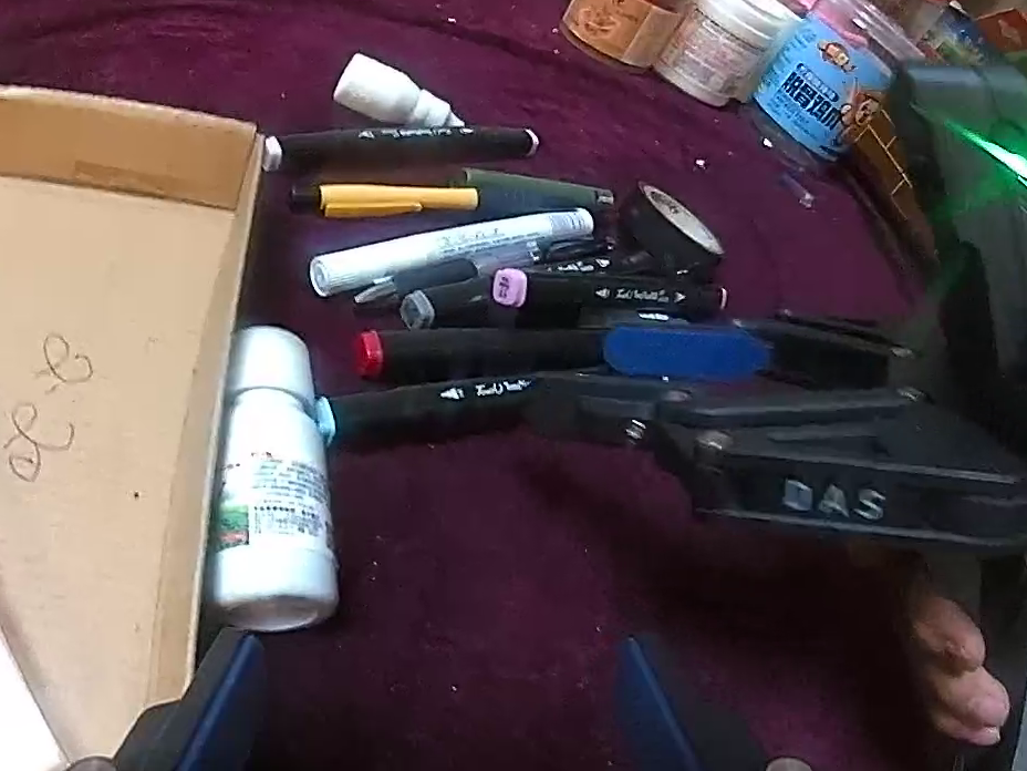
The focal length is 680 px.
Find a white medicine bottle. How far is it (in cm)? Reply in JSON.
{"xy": [271, 573], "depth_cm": 15.0}
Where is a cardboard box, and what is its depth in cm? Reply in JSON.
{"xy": [62, 233], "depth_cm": 20.8}
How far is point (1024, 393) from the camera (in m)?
0.104
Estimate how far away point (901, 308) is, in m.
0.440
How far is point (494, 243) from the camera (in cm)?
27.0
